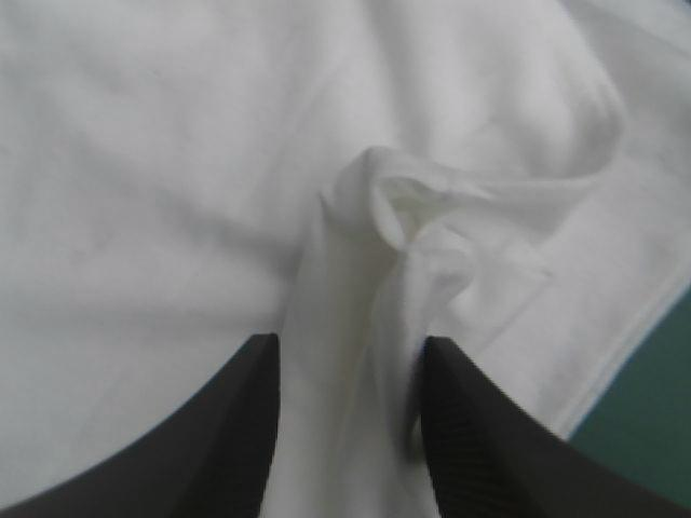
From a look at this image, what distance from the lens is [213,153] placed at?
17.8 cm

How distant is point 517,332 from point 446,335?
0.024 meters

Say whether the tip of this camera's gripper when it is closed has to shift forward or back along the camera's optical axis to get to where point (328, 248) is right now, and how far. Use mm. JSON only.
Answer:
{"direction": "forward", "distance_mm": 46}

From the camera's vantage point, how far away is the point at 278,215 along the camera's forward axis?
17.7 cm

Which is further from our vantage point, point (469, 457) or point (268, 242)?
point (268, 242)

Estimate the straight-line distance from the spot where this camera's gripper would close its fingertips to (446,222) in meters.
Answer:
0.062

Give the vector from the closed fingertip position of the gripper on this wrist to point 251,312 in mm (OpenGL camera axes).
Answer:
(-34, 5, -62)

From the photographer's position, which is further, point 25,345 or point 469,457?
point 25,345

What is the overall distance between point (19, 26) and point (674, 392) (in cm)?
24.5

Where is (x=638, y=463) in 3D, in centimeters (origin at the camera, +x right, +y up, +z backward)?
(9.6, -7.5, -17.6)

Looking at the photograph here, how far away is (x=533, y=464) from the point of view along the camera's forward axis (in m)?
0.072

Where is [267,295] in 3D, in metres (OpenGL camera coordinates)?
(-0.027, -0.021, -0.183)

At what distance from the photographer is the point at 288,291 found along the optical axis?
7.19 inches

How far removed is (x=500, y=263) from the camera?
16.7 centimetres

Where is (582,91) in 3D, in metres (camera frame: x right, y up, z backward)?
(0.071, 0.043, -0.161)

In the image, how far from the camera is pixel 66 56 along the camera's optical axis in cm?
18.1

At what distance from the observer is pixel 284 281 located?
0.597 feet

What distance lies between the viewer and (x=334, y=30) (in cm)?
16.8

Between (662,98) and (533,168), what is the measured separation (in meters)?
0.041

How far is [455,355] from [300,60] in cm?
10.8

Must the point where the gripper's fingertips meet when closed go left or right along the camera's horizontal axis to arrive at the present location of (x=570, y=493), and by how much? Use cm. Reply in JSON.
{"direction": "right", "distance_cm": 2.6}

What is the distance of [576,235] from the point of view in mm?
168

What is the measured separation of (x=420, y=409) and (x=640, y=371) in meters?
0.093

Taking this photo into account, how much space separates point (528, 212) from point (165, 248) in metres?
0.121

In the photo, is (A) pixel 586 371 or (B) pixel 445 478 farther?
(A) pixel 586 371
